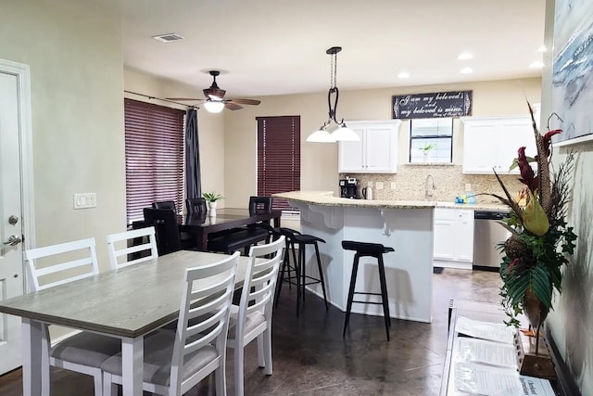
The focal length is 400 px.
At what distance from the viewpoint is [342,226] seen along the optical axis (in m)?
4.04

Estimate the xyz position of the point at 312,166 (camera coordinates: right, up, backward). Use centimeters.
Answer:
(29, 56, -713)

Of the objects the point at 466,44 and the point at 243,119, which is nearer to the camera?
the point at 466,44

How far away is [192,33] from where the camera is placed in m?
3.96

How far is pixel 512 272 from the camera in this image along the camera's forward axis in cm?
140

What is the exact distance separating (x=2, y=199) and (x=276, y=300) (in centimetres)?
260

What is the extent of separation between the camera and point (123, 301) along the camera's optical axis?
1968 millimetres

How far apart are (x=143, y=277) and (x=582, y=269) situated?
2155mm

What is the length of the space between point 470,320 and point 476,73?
4576 mm

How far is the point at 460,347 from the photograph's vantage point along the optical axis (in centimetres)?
163

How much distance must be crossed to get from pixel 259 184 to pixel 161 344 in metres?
5.54

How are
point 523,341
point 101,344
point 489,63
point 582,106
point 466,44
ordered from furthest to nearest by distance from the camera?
point 489,63
point 466,44
point 101,344
point 523,341
point 582,106

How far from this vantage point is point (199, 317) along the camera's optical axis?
245 cm

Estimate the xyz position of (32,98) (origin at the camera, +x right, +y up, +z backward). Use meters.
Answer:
(-1.87, 0.70, -2.87)

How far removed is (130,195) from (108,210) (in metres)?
2.15

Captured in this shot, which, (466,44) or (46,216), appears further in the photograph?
(466,44)

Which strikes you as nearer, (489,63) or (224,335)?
(224,335)

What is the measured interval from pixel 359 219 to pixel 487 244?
2.69 metres

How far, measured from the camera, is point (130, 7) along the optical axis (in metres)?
3.33

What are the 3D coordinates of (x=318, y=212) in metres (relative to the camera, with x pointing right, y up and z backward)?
(0.24, -0.17, -4.50)

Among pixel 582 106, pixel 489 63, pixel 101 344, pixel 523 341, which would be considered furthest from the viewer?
pixel 489 63

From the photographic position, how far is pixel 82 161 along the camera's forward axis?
3.26 m

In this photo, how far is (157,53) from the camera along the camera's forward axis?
4645 millimetres
